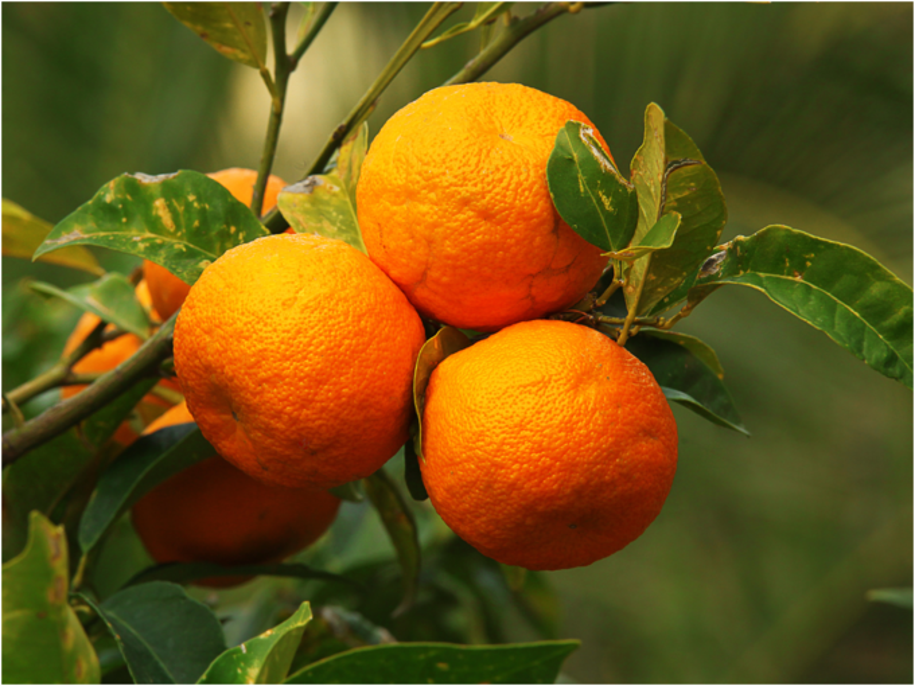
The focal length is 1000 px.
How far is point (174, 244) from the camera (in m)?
0.322
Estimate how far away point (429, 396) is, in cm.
28.3
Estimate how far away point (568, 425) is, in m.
0.261
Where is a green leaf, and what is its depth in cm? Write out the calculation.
Position in the image: (162, 222)
Endpoints: (57, 225), (267, 230)
Size in the image = √((267 − 57)² + (230 − 225)²) = 210 px
Real size ≈ 6.8 cm
Depth = focal length × real size ÷ size in the image = 1000 × 6.8 ÷ 210 = 32.4 cm
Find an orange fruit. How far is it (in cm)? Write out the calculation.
Position in the image: (546, 444)
Endpoints: (423, 414), (670, 479)
Size in the image = √((670 − 423)² + (479 − 414)²) = 255 px
Real size ≈ 6.8 cm
Depth = focal length × real size ÷ size in the image = 1000 × 6.8 ÷ 255 = 26.7 cm
